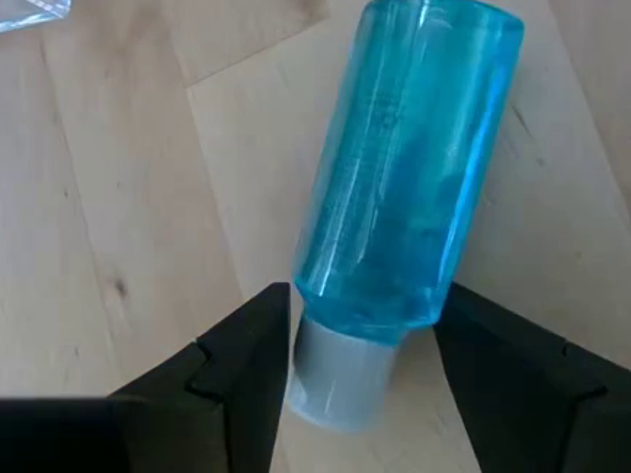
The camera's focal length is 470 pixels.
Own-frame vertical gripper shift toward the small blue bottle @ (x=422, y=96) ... up
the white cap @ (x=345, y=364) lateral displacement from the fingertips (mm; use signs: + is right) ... -4
